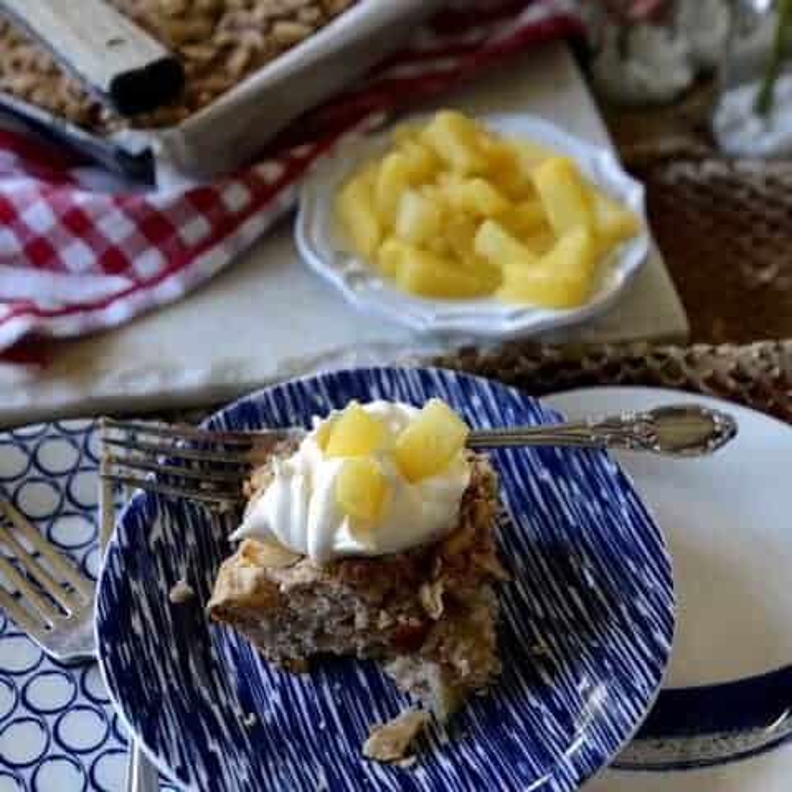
**From where this photo was taken, how far away is the white scalloped bowl at pixel (x=461, y=312)? Give it in m. No need to be exact. Just the number.**
0.80

**I need to know which is larger in reality, the pineapple chunk at pixel (x=555, y=274) or the silver fork at pixel (x=240, y=454).**
silver fork

**Looking at the picture, what's the actual width of the slice of coffee cake at pixel (x=377, y=591)? Give it in m. No need to be exact. Just the number.**
0.08

**How long is the white scalloped bowl at pixel (x=461, y=312) from one end to the other? Give it in m. No need to be exact. Just the number.**
0.11

**Do you know how wide the pineapple chunk at pixel (x=555, y=274) is? Give it in m. No need to be exact. Just the number.**
0.02

**I need the actual distance from the slice of coffee cake at pixel (x=377, y=591) to the white scalloped bowl at pixel (x=461, y=312), not the on-screen one. Give it in m. No need to be exact. Just the number.**
0.15

